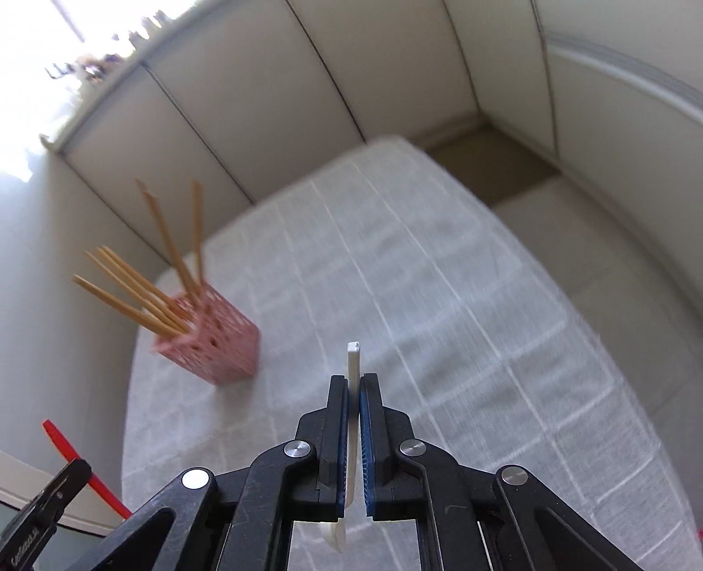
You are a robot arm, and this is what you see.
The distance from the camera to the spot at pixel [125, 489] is 321 millimeters.
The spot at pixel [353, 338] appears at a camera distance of 324 millimeters.
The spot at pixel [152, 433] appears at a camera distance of 363 millimeters.
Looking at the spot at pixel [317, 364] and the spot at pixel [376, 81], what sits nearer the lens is the spot at pixel [317, 364].
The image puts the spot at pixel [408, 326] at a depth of 305 millimeters.
